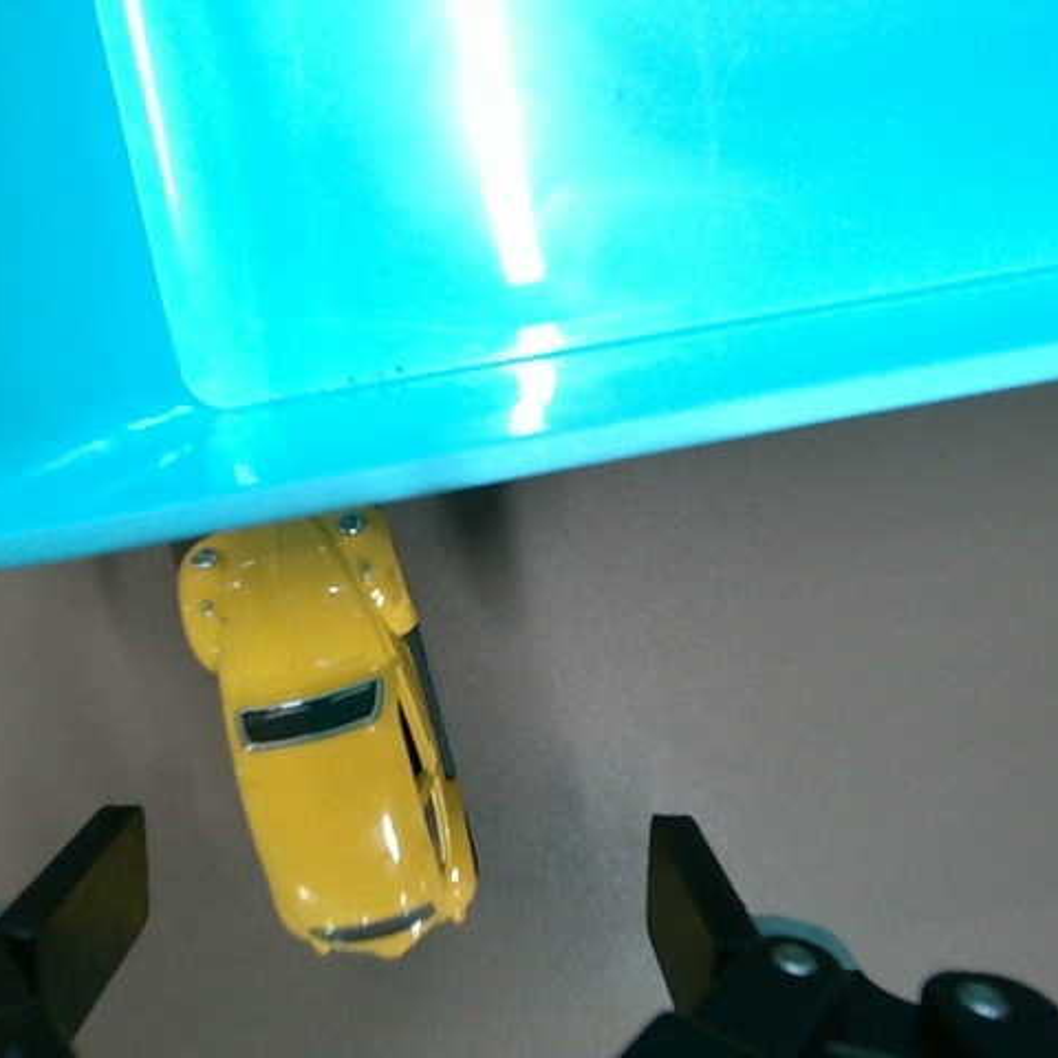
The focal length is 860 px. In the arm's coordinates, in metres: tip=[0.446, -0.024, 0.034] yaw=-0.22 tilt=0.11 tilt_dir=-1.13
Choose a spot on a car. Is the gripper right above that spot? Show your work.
Car: pixel (331, 730)
Going straight down, the gripper lands at: (398, 843)
Offset right in the image ≈ -0.013 m
Offset up in the image ≈ 0.025 m
Image right, in the arm's axes = (cos(yaw), sin(yaw)) = (cos(-0.22), sin(-0.22)) = (0.976, -0.218)
Image up, in the arm's axes = (-sin(yaw), cos(yaw)) = (0.218, 0.976)
Move = offset right × image right + offset up × image up = -0.013 × (0.976, -0.218) + 0.025 × (0.218, 0.976) = (-0.007, 0.027) m
Goal = tip + move = (0.446, -0.024) + (-0.007, 0.027) = (0.439, 0.003) m
Length of the move = √((-0.007)² + 0.027²) = 0.028 m
Lined up (within 0.02 m)? 0.028 ≥ 0.02, so no
